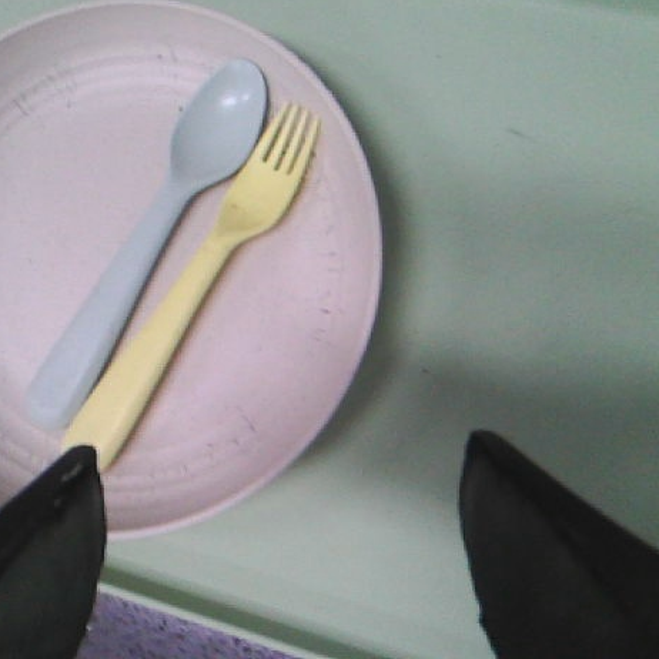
sideways alignment to the tray near (547, 120) ... Right 100 mm
the plate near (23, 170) fingertip range ... 224 mm
camera range to the yellow fork ... 271 mm
